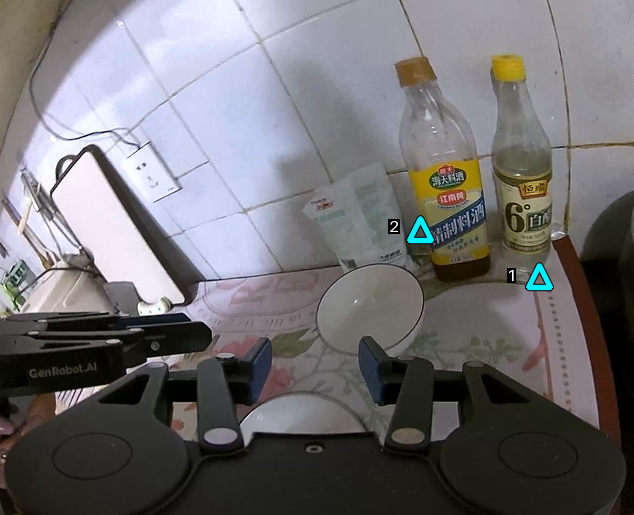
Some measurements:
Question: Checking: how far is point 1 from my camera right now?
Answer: 12 inches

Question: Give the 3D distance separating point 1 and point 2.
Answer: 7 inches

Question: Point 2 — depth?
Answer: 16 inches

